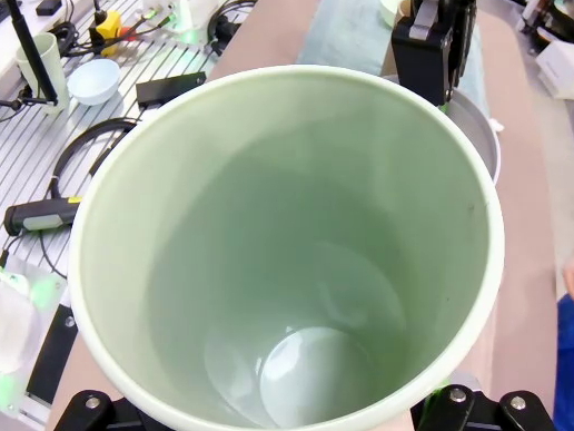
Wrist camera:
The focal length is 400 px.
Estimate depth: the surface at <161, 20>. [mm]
827 millimeters
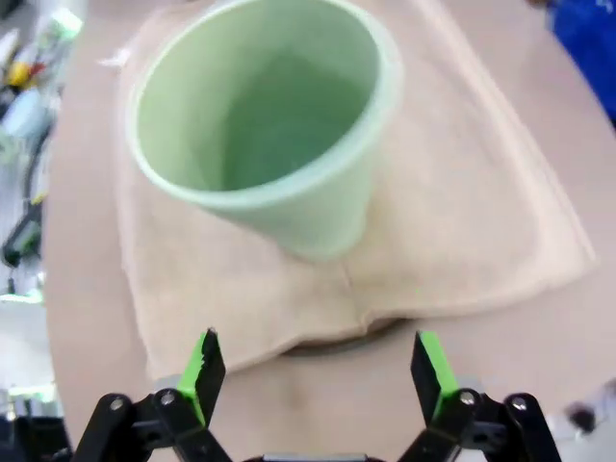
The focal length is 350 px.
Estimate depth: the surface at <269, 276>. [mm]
246 millimeters
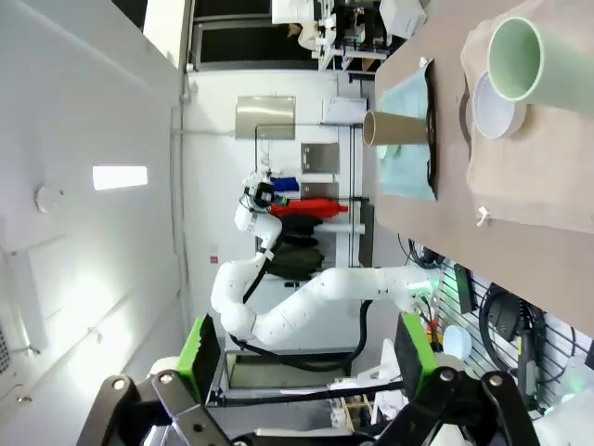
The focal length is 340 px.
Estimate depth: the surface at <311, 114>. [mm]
4351 millimeters
